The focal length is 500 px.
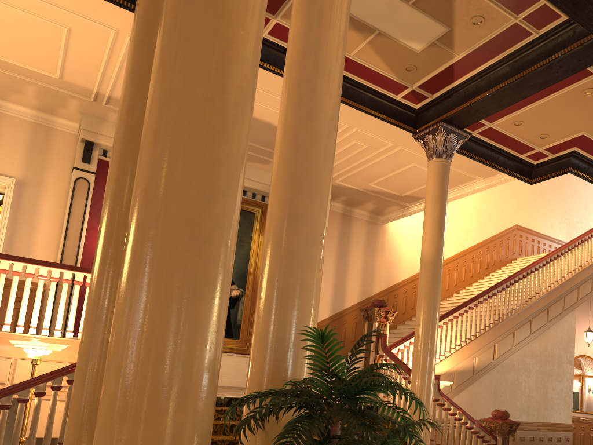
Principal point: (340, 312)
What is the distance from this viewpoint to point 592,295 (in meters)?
12.2

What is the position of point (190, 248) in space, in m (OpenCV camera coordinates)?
(-0.44, -0.19, 1.53)

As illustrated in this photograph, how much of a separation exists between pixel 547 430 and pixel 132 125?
10908 mm

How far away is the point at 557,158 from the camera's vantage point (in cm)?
910

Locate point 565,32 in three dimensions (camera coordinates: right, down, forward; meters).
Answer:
(2.64, -3.28, 5.90)

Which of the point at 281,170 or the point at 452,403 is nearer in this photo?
the point at 281,170

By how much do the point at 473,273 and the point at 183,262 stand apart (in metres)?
14.8

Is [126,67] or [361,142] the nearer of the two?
[126,67]

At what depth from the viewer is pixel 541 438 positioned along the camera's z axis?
10.9m

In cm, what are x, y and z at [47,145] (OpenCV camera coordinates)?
(-547, -312, 945)

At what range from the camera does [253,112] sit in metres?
8.72

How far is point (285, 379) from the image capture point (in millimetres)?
2596

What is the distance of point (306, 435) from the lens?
5.84 feet

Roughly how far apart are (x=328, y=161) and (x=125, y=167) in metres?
1.07

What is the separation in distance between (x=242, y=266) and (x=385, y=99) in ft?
16.4

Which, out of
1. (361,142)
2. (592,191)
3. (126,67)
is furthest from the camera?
(592,191)

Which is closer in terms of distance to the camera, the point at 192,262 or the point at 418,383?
the point at 192,262

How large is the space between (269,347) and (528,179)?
27.8ft

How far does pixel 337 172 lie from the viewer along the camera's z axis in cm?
1094

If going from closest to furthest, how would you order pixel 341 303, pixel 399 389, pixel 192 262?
pixel 192 262
pixel 399 389
pixel 341 303

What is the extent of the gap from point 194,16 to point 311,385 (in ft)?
4.76

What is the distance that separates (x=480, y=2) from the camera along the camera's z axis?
5.65 m

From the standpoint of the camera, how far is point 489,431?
8186 millimetres
